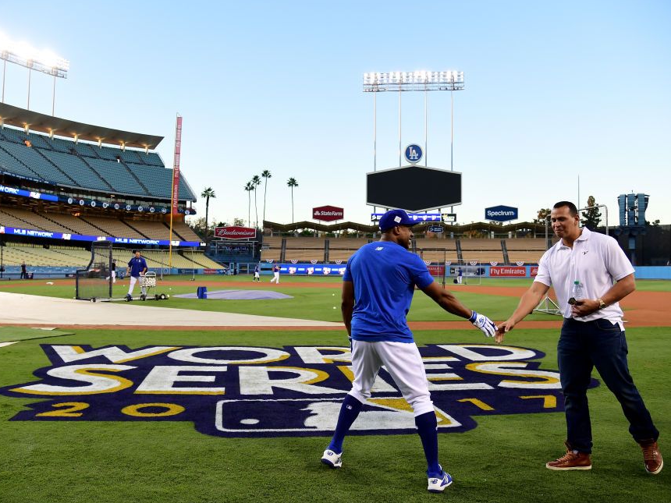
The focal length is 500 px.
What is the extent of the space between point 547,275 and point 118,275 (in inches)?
1694

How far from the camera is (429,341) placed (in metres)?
10.8

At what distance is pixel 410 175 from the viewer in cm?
4675

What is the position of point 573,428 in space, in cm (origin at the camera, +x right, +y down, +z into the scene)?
(190, 142, 410)

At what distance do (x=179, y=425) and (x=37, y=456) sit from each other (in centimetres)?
128

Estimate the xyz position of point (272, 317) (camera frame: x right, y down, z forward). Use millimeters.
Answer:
(-1966, 2049, 15556)

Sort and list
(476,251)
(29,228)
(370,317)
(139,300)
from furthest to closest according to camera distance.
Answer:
(476,251)
(29,228)
(139,300)
(370,317)

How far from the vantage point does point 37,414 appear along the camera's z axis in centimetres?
505

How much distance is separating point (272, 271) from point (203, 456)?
64.7m

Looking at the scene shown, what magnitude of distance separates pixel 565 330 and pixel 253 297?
21154 millimetres

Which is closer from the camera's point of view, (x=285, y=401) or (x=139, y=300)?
(x=285, y=401)

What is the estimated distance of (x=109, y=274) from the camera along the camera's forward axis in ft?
73.6

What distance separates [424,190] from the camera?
46552 millimetres

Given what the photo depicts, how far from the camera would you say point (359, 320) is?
3970 mm

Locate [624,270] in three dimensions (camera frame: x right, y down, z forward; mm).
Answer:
(2300, 150, 4094)

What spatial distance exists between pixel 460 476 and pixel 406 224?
1973 millimetres

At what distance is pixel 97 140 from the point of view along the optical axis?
74.6m

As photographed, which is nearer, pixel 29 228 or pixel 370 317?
pixel 370 317

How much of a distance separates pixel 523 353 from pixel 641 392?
9.38 feet

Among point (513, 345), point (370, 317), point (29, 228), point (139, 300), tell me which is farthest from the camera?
point (29, 228)

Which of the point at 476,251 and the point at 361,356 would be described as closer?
the point at 361,356

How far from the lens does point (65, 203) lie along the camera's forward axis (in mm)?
61095

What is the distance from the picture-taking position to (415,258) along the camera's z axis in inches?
151
